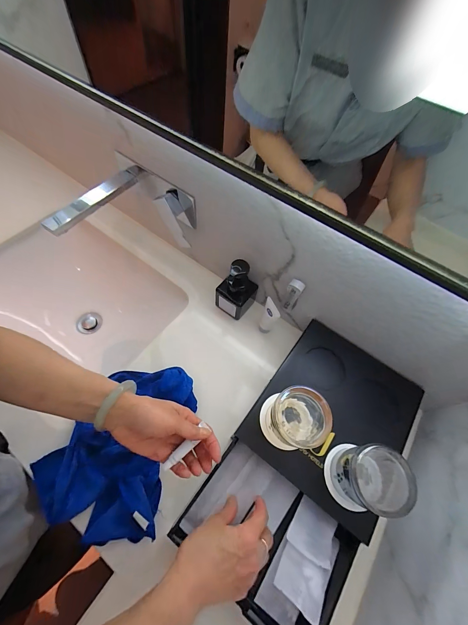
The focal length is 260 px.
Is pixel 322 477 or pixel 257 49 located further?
pixel 257 49

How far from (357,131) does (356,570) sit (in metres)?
0.79

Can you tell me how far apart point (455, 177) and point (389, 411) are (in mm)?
678

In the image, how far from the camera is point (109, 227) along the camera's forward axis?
0.71 m

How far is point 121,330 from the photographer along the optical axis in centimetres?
71.9

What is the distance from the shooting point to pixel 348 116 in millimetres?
525

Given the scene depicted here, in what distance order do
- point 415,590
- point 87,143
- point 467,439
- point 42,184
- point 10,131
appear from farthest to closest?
1. point 42,184
2. point 10,131
3. point 87,143
4. point 467,439
5. point 415,590

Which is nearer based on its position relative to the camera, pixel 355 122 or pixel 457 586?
pixel 457 586

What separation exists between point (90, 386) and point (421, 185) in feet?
2.54

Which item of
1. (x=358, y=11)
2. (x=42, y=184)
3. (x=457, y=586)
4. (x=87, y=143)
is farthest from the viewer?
(x=42, y=184)

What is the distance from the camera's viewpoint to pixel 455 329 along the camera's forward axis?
1.150 ft

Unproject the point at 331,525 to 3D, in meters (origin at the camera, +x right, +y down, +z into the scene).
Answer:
(0.142, 0.311, 0.385)

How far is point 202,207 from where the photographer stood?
512 millimetres

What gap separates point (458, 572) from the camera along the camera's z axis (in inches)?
11.37

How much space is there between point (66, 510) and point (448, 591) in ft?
1.64

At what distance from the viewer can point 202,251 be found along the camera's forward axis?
0.61 m

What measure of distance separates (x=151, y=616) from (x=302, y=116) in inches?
31.96

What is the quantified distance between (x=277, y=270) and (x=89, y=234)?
0.51 metres

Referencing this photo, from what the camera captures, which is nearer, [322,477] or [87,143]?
[322,477]

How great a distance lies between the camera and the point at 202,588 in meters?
0.28

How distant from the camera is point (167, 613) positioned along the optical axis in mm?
262

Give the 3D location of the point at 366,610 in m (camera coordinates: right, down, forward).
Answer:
(0.182, 0.411, 0.364)

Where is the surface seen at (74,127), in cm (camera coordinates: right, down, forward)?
(-39.9, -46.4, 66.1)
